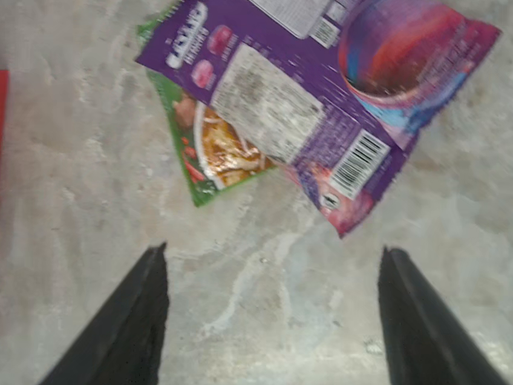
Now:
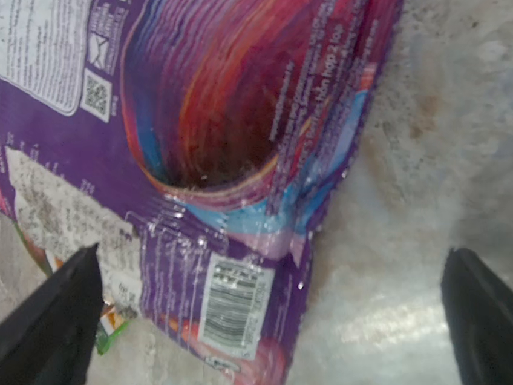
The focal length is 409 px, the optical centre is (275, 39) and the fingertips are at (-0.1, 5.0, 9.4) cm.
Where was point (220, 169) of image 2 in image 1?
[386, 87]
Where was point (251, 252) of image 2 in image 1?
[384, 133]
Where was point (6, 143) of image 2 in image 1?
[243, 41]
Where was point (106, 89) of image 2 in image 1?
[334, 31]
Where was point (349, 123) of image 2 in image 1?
[451, 86]
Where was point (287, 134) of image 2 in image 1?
[426, 80]
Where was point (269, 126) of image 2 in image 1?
[418, 73]
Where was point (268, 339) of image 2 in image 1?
[363, 191]
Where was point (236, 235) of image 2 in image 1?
[382, 122]
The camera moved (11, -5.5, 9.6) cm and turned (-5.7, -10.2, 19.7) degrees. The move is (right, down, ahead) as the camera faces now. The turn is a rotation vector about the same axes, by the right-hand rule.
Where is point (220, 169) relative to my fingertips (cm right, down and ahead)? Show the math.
Match in image 1: (386, 87)
Lens distortion: small
With the camera's turn undone = (386, 87) rotated by (5.7, 10.2, -19.7) degrees = (471, -7)
Parallax in x = 471 - 220 = 251 px
Pixels from centre = 471 - 275 = 196 px
Depth = (focal length * move right - pixels from centre * move ahead) / parallax = (409 * 11 - 196 * 9.6) / 251 = (4499 - 1881.6) / 251 = 2617.4 / 251 = 10.4 cm
Right of the camera ≈ -1.4 cm
Down from the camera ≈ 3.1 cm
Offset = (right, down, depth) - fingertips = (-1.4, 3.1, 10.4) - (-0.1, 5.0, 9.4) = (-1.3, -1.9, 1.0) cm
Between the fingers? no
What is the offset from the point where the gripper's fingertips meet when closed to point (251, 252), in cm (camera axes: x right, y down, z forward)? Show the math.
Match in image 1: (384, 133)
Lens distortion: small
With the camera's turn undone = (384, 133) rotated by (5.7, 10.2, -19.7) degrees = (484, 40)
Parallax in x = 484 - 251 = 233 px
Pixels from centre = 484 - 275 = 209 px
Depth = (focal length * move right - pixels from centre * move ahead) / parallax = (409 * 11 - 209 * 9.6) / 233 = (4499 - 2006.4) / 233 = 2492.6 / 233 = 10.7 cm
Right of the camera ≈ -0.6 cm
Down from the camera ≈ 5.2 cm
Offset = (right, down, depth) - fingertips = (-0.6, 5.2, 10.7) - (-0.1, 5.0, 9.4) = (-0.5, 0.2, 1.3) cm
Between the fingers? maybe
